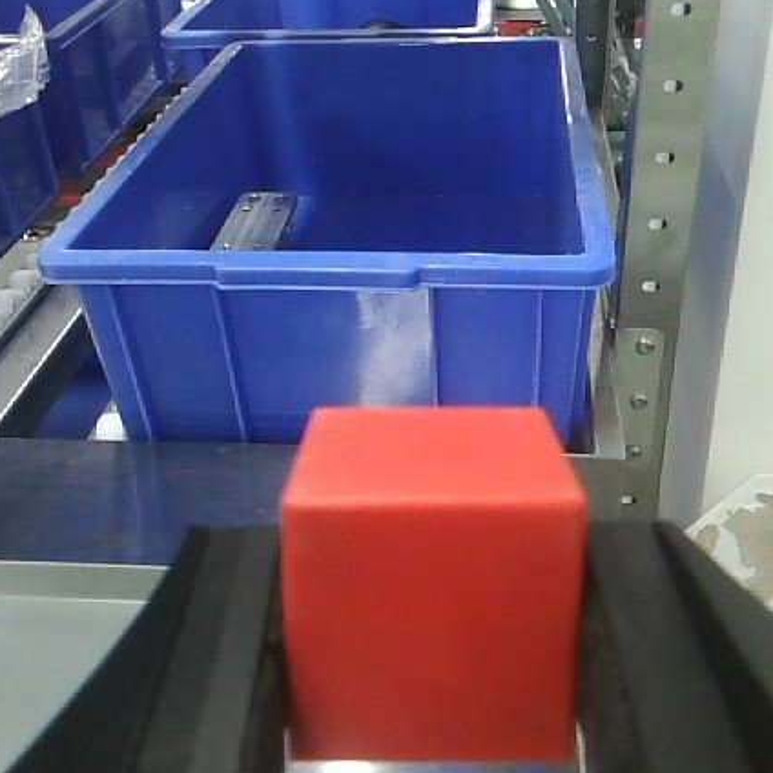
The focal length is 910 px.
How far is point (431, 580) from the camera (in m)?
0.096
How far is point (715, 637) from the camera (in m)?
0.085
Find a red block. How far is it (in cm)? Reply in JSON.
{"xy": [434, 522], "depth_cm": 9.4}
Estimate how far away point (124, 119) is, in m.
1.152
